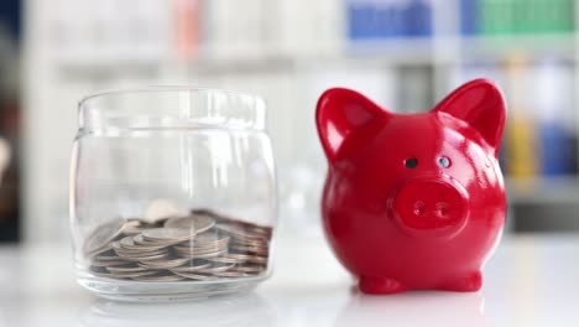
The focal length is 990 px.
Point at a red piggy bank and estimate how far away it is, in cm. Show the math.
Location: (415, 188)
Endpoints: (412, 287), (415, 114)
Size in pixels = sqrt((415 - 412)^2 + (287 - 114)^2) = 173 px
Physical size: about 8.3 cm
Depth = focal length * physical size / size in pixels = 990 * 8.3 / 173 = 47.5 cm
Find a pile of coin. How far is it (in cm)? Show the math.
Location: (180, 249)
Endpoints: (83, 249), (269, 247)
Size in pixels = sqrt((269 - 83)^2 + (249 - 247)^2) = 186 px
Physical size: about 8.5 cm
Depth = focal length * physical size / size in pixels = 990 * 8.5 / 186 = 45.2 cm
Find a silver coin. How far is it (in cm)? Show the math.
Location: (163, 263)
Endpoints: (139, 265), (189, 260)
Size in pixels = sqrt((189 - 139)^2 + (265 - 260)^2) = 50 px
Physical size: about 2.3 cm
Depth = focal length * physical size / size in pixels = 990 * 2.3 / 50 = 45.5 cm
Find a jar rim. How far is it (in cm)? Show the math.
Location: (170, 108)
Endpoints: (78, 108), (264, 108)
Size in pixels = 264 - 78 = 186 px
Physical size: about 9.1 cm
Depth = focal length * physical size / size in pixels = 990 * 9.1 / 186 = 48.4 cm
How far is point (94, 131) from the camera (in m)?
0.496
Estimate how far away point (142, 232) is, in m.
0.453
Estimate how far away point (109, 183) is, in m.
0.519
